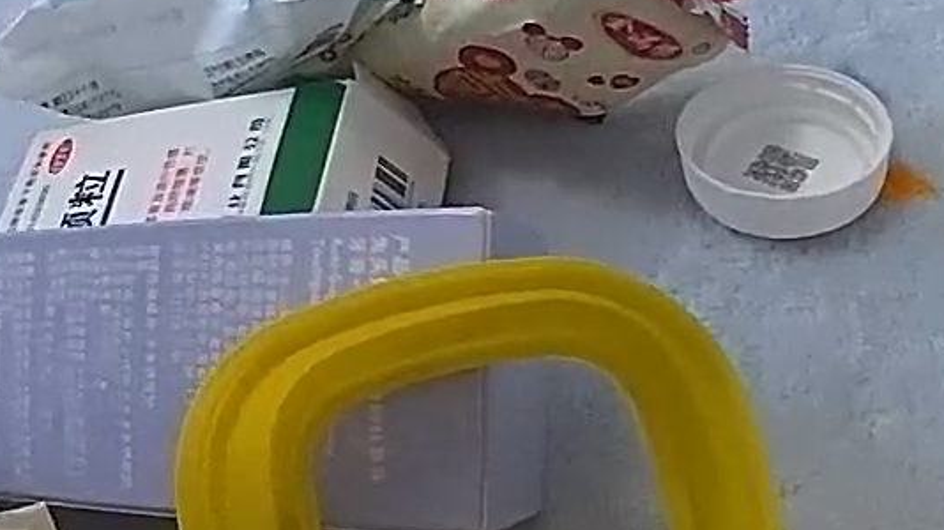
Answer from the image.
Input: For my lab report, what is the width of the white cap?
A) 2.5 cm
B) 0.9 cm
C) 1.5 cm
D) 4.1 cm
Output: D
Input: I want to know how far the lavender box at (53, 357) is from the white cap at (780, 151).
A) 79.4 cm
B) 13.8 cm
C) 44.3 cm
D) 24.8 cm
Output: B
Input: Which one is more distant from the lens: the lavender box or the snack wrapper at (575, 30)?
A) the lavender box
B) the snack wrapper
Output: B
